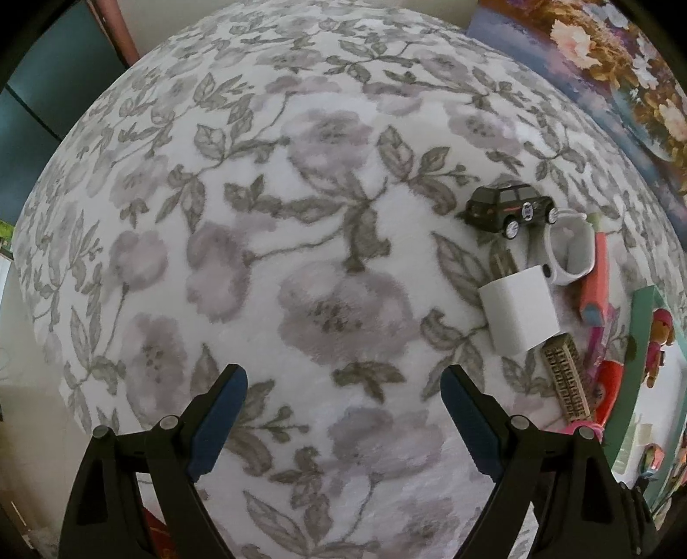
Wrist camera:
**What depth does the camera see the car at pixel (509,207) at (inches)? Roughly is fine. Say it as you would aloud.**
Five inches.

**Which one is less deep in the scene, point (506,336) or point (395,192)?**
Point (506,336).

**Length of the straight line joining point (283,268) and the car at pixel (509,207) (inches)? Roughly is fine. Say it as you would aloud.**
Five inches.

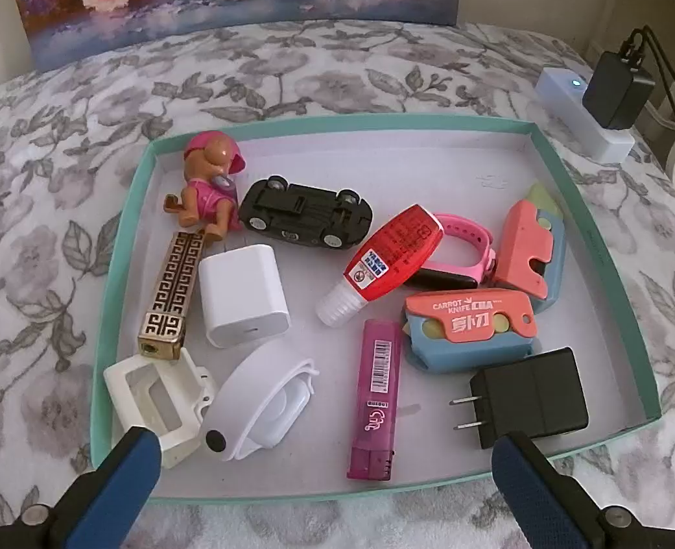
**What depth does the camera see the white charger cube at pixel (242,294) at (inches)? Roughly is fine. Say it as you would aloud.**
Seven inches.

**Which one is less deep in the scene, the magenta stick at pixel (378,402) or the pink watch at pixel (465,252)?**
The magenta stick.

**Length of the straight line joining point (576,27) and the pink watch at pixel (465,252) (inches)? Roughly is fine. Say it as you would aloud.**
Twenty-one inches.

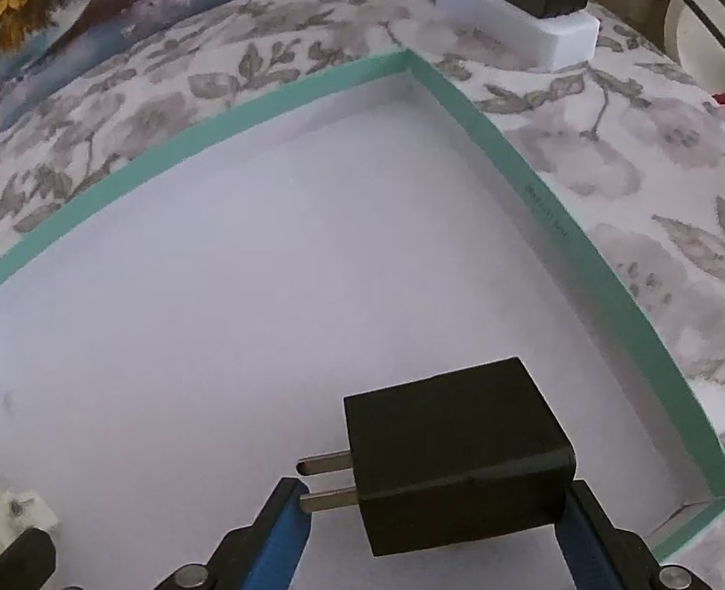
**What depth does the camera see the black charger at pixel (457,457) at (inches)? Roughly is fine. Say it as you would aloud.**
Four inches.

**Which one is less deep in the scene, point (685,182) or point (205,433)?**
Point (205,433).

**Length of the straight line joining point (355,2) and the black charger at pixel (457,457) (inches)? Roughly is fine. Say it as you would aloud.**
Thirteen inches.

